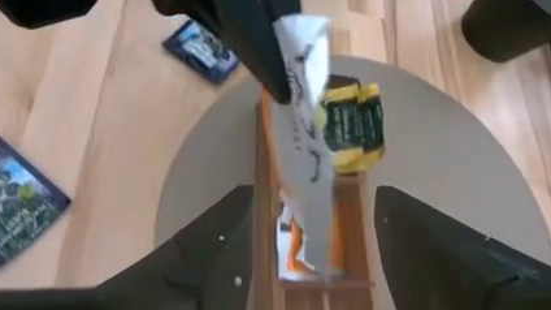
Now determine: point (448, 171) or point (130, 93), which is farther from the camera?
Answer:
Point (448, 171).
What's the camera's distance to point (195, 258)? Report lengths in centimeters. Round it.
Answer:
About 7 cm.
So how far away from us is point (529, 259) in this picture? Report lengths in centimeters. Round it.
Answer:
About 7 cm.
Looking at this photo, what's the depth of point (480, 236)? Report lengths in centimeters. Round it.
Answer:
About 8 cm.
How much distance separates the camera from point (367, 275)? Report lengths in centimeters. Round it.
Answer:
About 30 cm.
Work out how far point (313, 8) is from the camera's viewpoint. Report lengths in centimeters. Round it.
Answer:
About 45 cm.
